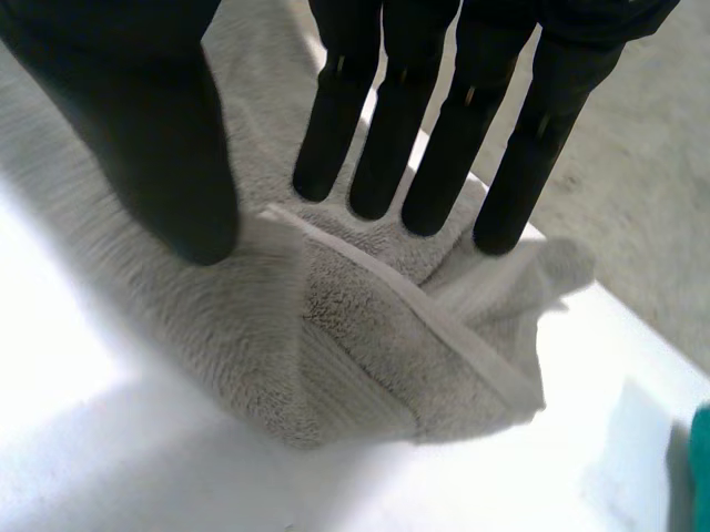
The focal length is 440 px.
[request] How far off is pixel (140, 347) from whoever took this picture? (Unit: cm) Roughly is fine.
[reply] The camera is 16 centimeters from pixel (140, 347).
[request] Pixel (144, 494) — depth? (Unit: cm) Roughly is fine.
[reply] About 13 centimeters.
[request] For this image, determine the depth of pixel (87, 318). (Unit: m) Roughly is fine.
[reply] 0.15 meters from the camera.
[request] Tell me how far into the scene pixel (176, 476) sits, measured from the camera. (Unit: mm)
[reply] Close to 137 millimeters.
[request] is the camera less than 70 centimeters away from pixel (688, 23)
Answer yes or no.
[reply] Yes.
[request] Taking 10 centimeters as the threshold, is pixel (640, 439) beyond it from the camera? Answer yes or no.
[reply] Yes.
